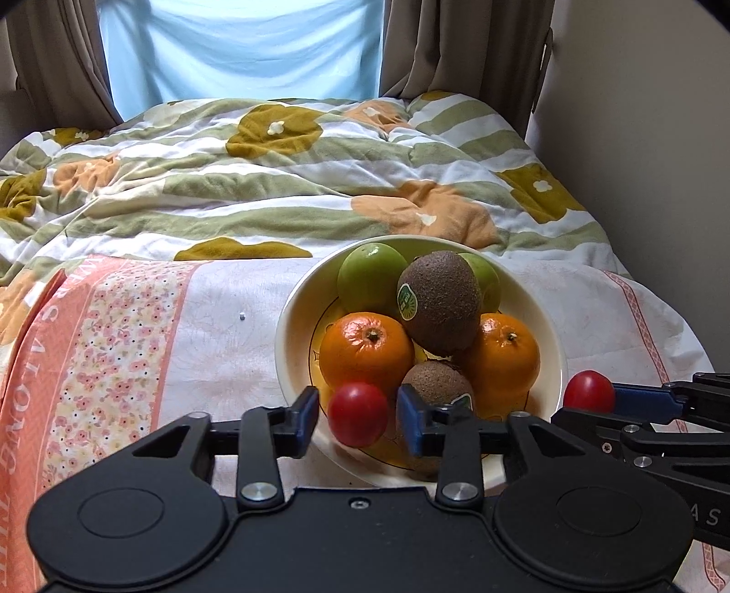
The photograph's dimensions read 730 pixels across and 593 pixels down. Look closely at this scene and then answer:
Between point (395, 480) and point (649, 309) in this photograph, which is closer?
point (395, 480)

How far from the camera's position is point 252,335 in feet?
0.817

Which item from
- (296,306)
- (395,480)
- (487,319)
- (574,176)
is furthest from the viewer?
(574,176)

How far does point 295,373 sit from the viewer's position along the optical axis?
8.08 inches

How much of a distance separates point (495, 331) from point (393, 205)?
1.630 ft

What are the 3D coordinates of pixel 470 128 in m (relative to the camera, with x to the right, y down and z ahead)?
(0.328, -0.556, 0.859)

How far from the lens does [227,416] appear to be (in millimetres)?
208

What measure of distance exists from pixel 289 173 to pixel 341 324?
2.038 ft

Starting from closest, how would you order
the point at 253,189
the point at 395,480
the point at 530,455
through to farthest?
1. the point at 530,455
2. the point at 395,480
3. the point at 253,189

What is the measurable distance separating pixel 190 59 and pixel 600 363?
1575 mm

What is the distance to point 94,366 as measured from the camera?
0.709 feet

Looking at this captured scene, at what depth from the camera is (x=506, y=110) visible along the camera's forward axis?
3.565ft

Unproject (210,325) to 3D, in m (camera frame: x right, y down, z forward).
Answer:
(-0.118, 0.007, 0.251)

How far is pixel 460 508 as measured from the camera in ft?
0.189

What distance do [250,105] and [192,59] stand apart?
1.834 feet

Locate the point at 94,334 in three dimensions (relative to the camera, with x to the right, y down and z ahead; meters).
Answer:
(-0.235, 0.015, 0.234)

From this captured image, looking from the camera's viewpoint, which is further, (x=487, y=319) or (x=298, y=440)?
(x=487, y=319)

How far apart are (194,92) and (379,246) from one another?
1.402m

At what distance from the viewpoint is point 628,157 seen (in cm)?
66.2

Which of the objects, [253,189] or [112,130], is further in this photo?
[112,130]

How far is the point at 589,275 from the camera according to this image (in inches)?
12.55

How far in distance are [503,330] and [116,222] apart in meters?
0.788

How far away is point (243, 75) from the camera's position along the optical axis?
1.060 meters
